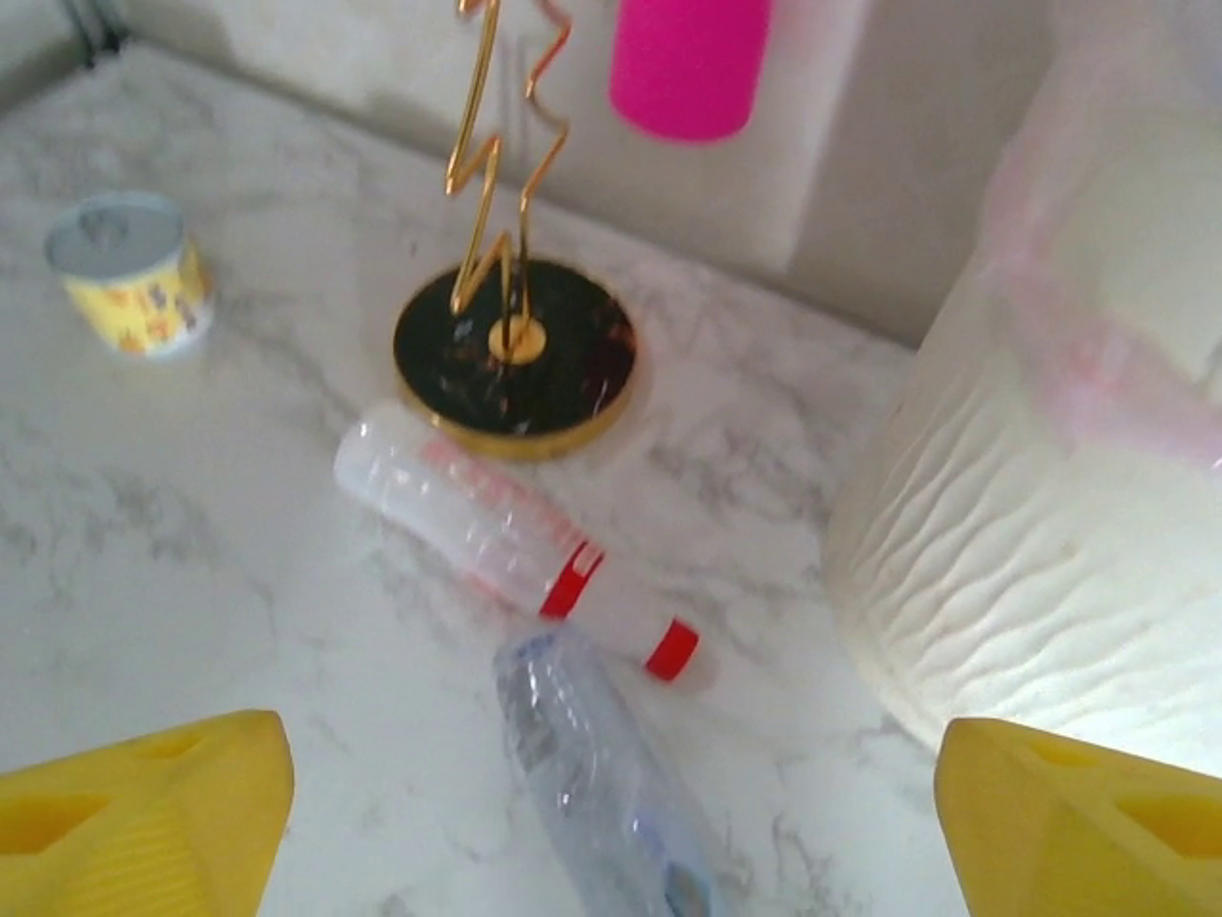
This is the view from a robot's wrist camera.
What would the coordinates of the plastic bottle be in the camera's reference frame (x right, y down, z forward), in centimeters?
Answer: (-0.3, 13.0, 31.5)
